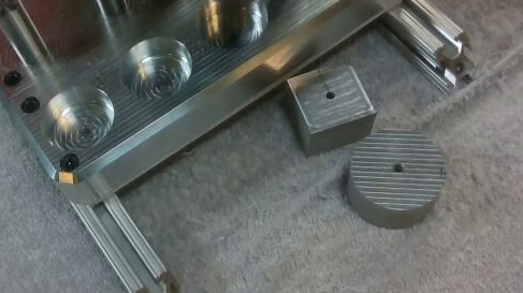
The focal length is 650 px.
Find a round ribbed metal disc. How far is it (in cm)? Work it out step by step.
Location: (397, 175)
Edges: (392, 228), (402, 131)
Apparent span = sqrt((402 - 392)^2 + (228 - 131)^2) = 98 px
Real span ≈ 5.4 cm
Depth = focal length * real span / apparent span = 650 * 5.4 / 98 = 35.8 cm
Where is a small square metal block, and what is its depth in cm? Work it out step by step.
Location: (335, 113)
Edges: (320, 70), (344, 145)
Apparent span = sqrt((344 - 320)^2 + (145 - 70)^2) = 79 px
Real span ≈ 4.7 cm
Depth = focal length * real span / apparent span = 650 * 4.7 / 79 = 38.7 cm
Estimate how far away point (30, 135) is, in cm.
36.0
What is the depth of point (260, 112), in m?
0.411
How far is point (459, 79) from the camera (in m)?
0.394
